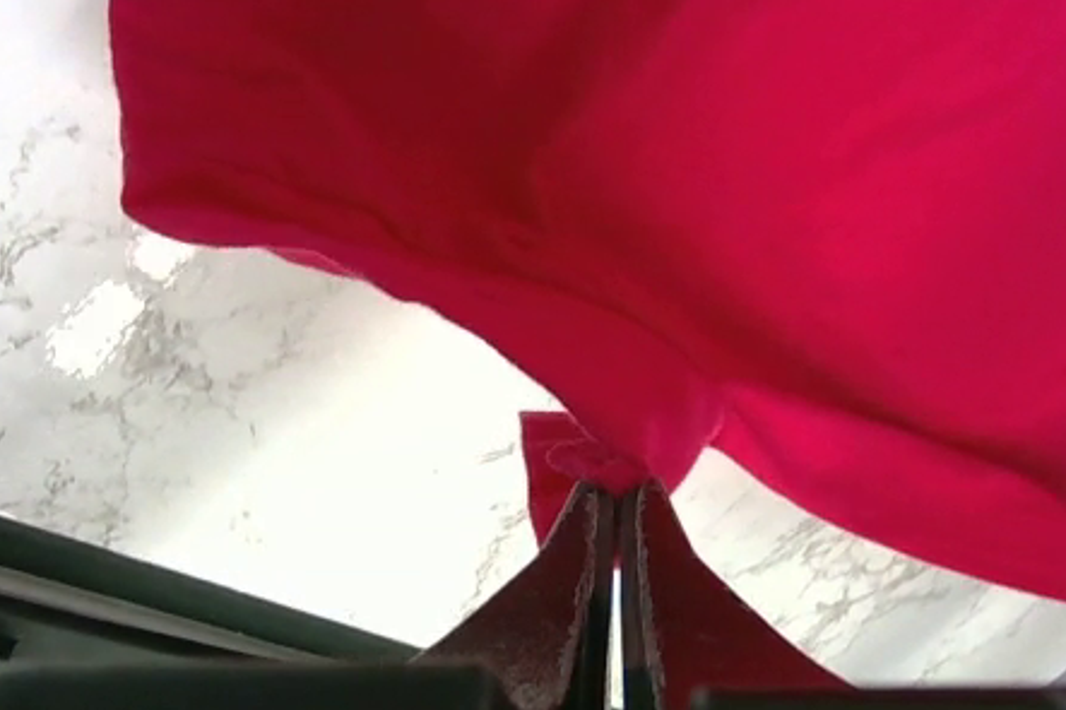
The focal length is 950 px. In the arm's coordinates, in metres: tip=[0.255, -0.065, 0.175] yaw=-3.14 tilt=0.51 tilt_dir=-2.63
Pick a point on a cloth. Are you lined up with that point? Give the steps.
Cloth: pixel (867, 148)
Spot straight below the gripper: (375, 152)
Offset right in the picture ≈ 0.182 m
Offset up in the picture ≈ -0.035 m
Picture right, in the arm's axes = (cos(yaw), sin(yaw)) = (cos(-3.14), sin(-3.14)) = (-1.000, -0.002)
Picture up, in the arm's axes = (-sin(yaw), cos(yaw)) = (0.002, -1.000)
Move = offset right · picture right + offset up · picture up = 0.182 · (-1.000, -0.002) + (-0.035) · (0.002, -1.000) = (-0.182, 0.035) m
Target = tip + move = (0.255, -0.065) + (-0.182, 0.035) = (0.073, -0.030) m
Distance to move = √((-0.182)² + 0.035²) = 0.185 m
Lined up (within 0.02 m)? 0.185 ≥ 0.02, so no
